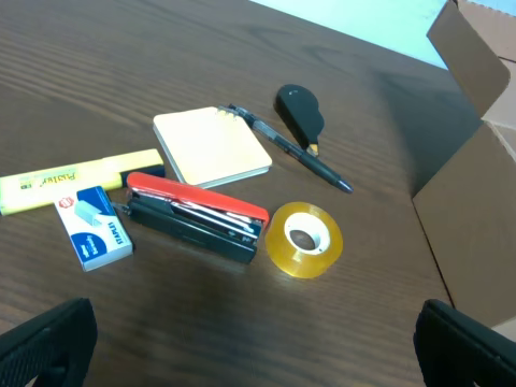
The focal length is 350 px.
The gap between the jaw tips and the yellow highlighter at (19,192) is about 19.7 cm.
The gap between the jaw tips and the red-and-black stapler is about 15.1 cm.
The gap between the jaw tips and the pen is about 24.2 cm.
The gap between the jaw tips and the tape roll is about 17.4 cm.
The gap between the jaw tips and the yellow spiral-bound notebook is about 21.2 cm.
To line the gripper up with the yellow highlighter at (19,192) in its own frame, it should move 14.8 cm left and 2.5 cm down.
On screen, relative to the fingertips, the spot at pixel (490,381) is lower.
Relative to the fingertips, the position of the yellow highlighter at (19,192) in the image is higher.
